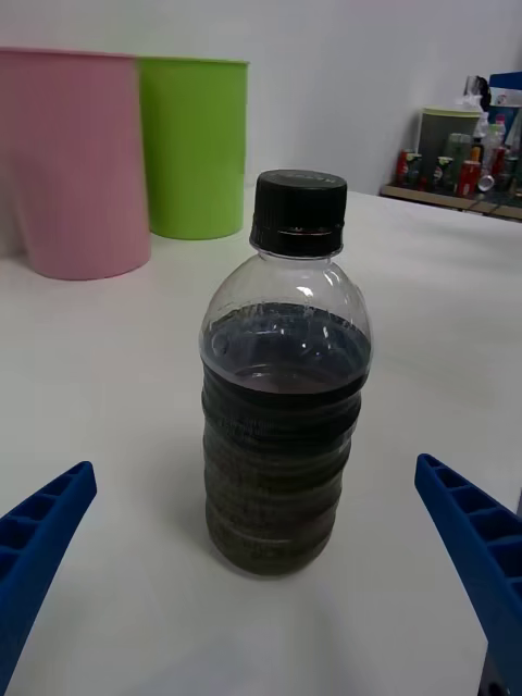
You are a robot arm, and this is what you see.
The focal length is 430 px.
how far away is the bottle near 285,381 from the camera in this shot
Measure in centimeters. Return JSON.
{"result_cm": 14.7}

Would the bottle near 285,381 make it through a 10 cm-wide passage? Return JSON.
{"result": true}

